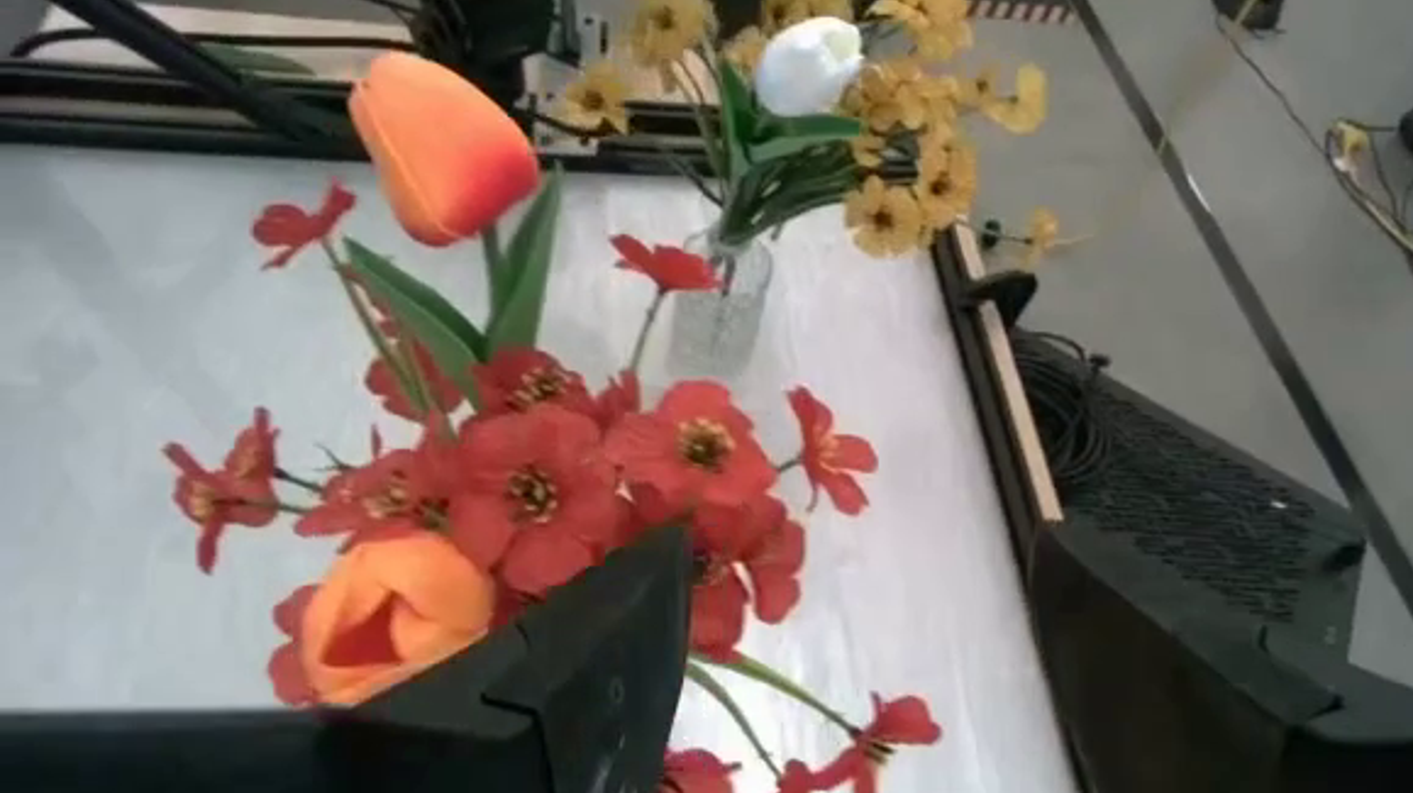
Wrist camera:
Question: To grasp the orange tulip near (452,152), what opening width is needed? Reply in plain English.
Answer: Around 0.030 m across.

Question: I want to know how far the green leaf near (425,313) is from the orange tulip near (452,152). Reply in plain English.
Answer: approx 0.048 m

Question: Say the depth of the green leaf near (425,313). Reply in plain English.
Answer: Around 0.207 m.

